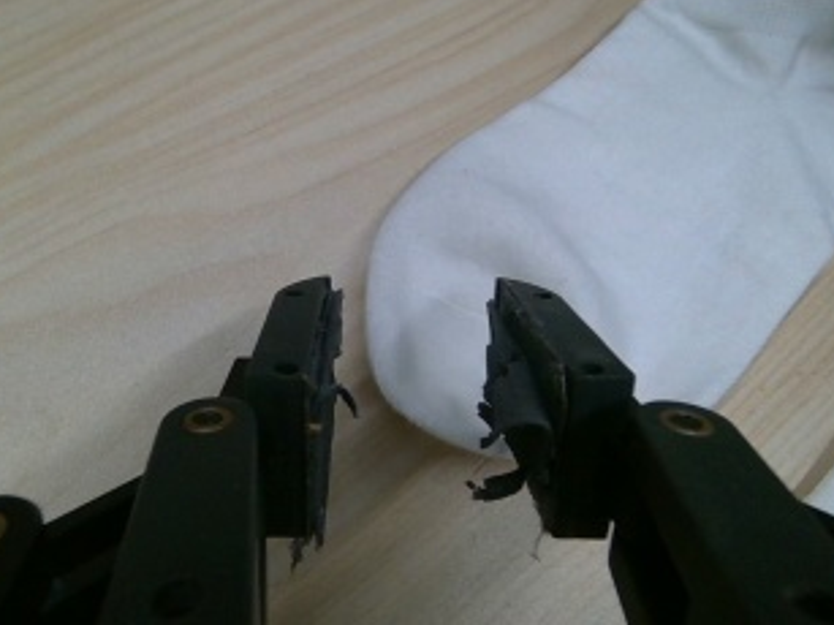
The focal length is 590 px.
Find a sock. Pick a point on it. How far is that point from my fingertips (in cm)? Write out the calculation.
Where the fingertips would meet: at (414, 338), depth ≈ 11.4 cm
Sock: at (661, 194), depth ≈ 15.2 cm
Forward = object depth − fingertip depth = 15.2 − 11.4 = 3.8 cm
Right of the fingertips ≈ 6.8 cm
Down from the fingertips ≈ -3.5 cm
Distance = √(forward² + right² + down²) = √(3.8² + 6.8² + (-3.5)²) = 8.5 cm
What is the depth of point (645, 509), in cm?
6.6
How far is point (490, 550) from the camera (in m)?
0.113
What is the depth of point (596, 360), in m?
0.074
